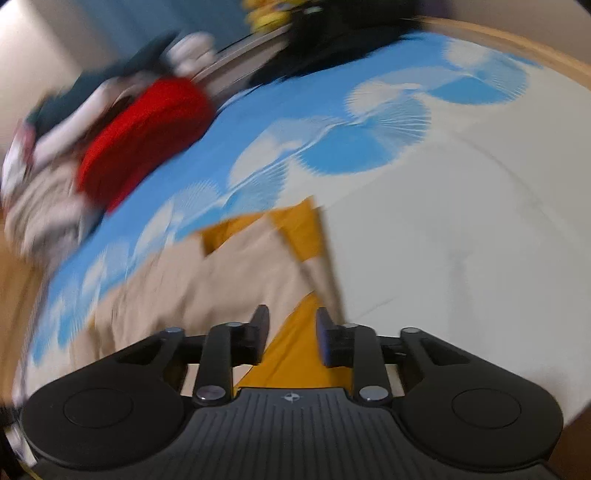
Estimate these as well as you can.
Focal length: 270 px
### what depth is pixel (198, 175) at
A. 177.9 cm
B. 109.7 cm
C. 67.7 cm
C

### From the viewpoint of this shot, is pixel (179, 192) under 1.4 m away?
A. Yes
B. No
A

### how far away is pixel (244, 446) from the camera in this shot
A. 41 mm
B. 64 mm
A

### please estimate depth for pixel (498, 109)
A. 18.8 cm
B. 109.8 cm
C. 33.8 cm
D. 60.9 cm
C

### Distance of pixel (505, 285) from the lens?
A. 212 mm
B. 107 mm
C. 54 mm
A

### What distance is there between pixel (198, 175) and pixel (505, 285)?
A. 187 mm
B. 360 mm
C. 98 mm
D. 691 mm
D

